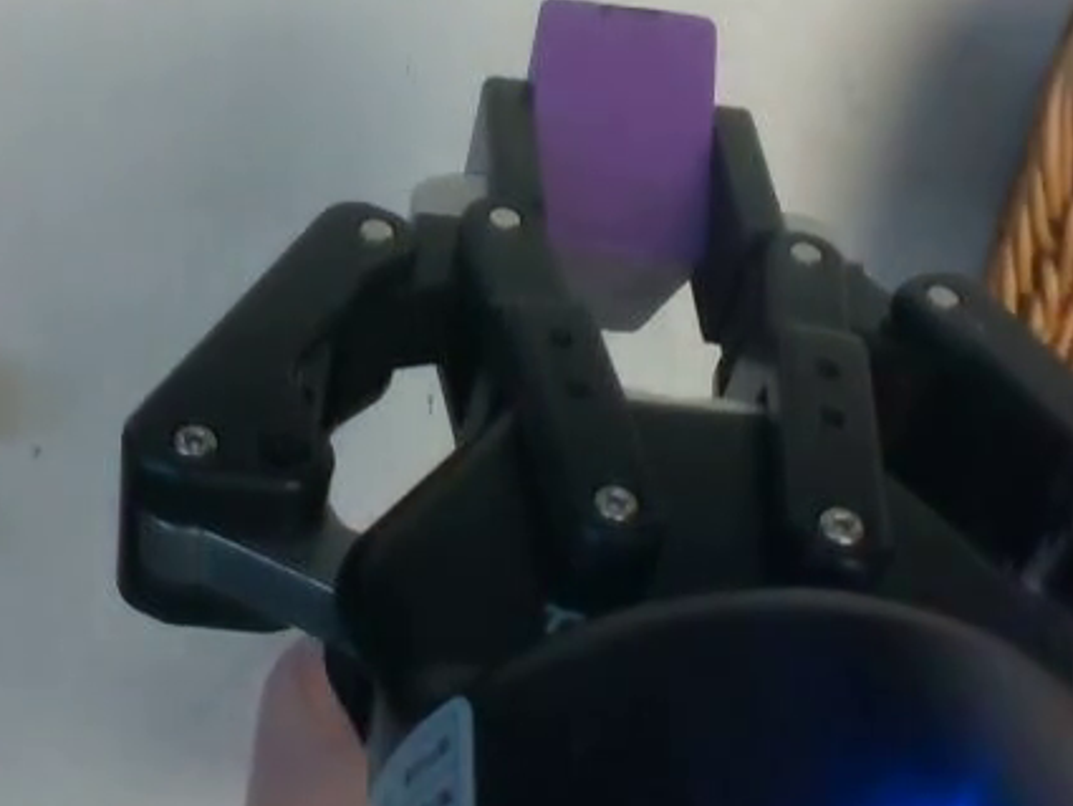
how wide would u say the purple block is about 2.4 centimeters
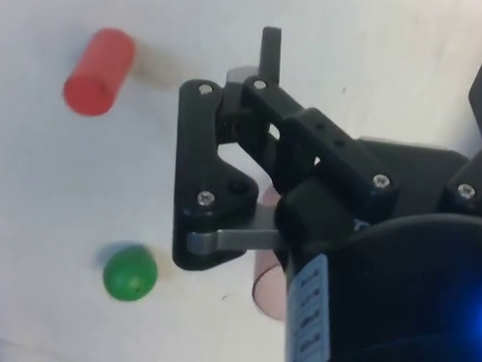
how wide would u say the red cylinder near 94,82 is about 2.7 centimeters
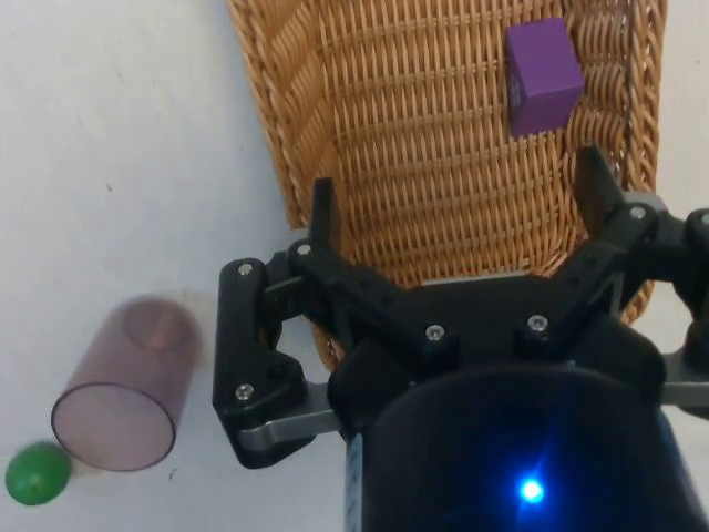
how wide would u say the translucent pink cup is about 6.7 centimeters
